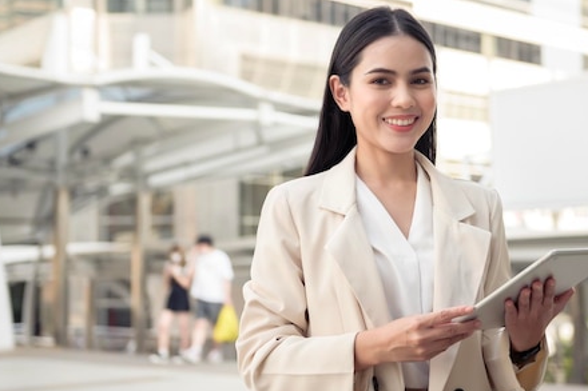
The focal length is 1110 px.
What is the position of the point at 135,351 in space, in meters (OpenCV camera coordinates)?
(-2.81, 2.77, 19.83)

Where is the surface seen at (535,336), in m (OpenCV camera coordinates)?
(0.45, 0.26, 2.04)

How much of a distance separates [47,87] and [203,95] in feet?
8.20

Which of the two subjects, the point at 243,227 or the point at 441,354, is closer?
the point at 441,354

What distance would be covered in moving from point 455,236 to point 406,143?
20 centimetres

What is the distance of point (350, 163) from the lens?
7.24 feet

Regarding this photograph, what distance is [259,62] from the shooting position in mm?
27326

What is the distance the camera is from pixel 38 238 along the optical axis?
27473mm

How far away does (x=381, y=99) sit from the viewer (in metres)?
2.10

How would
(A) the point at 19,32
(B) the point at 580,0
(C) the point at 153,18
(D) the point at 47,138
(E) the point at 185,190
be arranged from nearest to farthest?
(D) the point at 47,138, (A) the point at 19,32, (C) the point at 153,18, (E) the point at 185,190, (B) the point at 580,0

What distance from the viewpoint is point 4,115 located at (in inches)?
728

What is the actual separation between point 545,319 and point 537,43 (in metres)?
48.3

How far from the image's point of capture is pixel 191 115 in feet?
60.6

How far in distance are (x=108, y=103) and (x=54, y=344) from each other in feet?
15.7

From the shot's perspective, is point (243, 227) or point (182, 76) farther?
point (243, 227)

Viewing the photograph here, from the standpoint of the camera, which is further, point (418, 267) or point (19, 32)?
point (19, 32)

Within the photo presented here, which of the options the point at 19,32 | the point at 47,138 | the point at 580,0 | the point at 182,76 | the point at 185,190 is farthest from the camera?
the point at 580,0

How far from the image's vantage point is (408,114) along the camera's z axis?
2102mm

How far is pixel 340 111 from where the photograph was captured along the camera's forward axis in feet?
7.63

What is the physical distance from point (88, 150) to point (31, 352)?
6.32m

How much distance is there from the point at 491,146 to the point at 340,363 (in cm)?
1008

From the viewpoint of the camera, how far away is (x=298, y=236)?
2.13 m

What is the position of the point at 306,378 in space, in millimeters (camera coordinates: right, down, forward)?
(23, 334, 2030)
